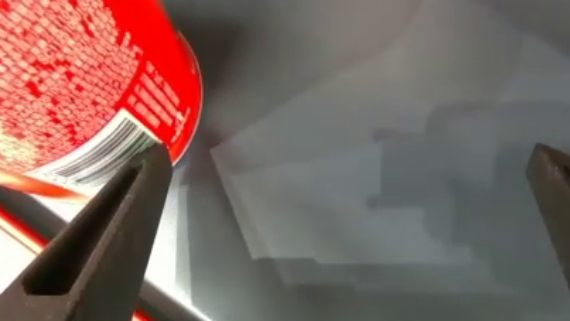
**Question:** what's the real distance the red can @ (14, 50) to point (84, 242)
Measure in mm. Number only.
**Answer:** 38

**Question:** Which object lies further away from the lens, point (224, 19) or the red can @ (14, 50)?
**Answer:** point (224, 19)

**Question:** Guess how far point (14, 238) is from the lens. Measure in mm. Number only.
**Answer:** 154

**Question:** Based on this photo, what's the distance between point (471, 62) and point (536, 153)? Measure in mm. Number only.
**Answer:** 47

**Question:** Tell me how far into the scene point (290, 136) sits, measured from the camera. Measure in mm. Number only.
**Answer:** 151

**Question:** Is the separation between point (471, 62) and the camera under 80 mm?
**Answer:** No.

